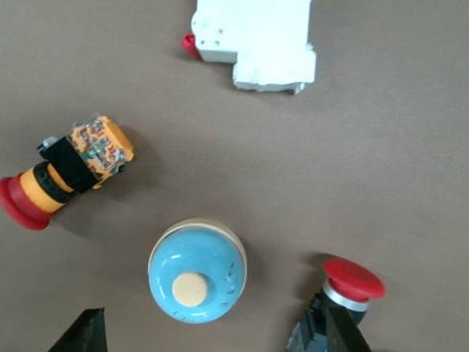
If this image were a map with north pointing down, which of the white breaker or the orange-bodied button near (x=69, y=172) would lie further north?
the orange-bodied button
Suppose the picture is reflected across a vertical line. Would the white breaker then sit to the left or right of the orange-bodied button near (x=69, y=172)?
left
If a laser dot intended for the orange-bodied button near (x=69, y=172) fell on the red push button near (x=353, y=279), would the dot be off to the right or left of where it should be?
right
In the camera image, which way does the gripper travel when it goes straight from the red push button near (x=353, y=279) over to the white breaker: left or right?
left
